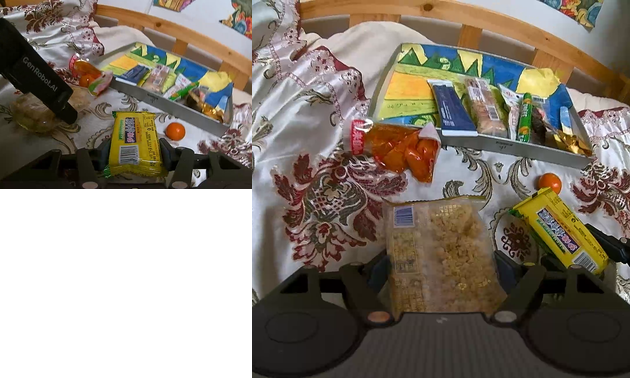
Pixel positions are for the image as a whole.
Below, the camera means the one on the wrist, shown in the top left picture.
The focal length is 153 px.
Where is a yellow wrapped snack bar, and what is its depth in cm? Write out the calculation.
Position in the image: (135, 143)
Edge pixels: (111, 143), (159, 144)
Size in pixels = sqrt((159 - 111)^2 + (144 - 143)^2) = 48 px
Physical size ≈ 4.2 cm
Distance from the camera = focal length * physical size / size in pixels = 153 * 4.2 / 48 = 13.4 cm
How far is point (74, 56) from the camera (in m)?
0.287
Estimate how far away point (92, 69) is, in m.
0.303
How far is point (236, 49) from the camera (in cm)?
46.4
